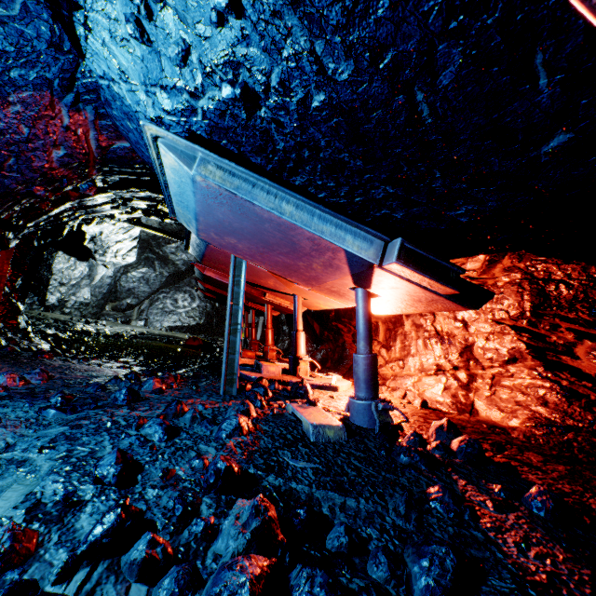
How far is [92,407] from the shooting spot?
8.98ft

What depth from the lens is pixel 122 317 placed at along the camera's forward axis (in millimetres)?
16969

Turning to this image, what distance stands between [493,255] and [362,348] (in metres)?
2.19

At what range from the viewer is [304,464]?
2.10 m

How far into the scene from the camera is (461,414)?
4.35m

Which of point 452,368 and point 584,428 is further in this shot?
point 452,368

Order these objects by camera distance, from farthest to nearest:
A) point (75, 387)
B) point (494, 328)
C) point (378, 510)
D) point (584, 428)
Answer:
1. point (494, 328)
2. point (75, 387)
3. point (584, 428)
4. point (378, 510)

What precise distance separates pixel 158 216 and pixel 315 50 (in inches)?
276

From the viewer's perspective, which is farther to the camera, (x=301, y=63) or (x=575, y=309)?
(x=575, y=309)

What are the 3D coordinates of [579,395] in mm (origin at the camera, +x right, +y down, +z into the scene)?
(3094, 1069, 3273)

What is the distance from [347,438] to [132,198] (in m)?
6.18

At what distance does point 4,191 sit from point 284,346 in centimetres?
1185

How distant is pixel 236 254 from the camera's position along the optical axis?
3.66 m

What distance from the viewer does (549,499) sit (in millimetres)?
1765

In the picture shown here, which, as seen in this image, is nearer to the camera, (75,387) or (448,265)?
(448,265)

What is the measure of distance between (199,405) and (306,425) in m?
1.13

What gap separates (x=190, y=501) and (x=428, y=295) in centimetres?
236

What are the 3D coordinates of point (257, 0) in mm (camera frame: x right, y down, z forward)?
(-164, -1203, 1205)

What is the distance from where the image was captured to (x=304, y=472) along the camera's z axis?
79.2 inches

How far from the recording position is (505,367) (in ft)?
13.5

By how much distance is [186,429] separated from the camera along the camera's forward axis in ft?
8.13

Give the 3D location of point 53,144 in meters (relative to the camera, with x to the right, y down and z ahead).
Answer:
(-2.79, -1.75, 3.40)

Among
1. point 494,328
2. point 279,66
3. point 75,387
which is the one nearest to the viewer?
point 279,66
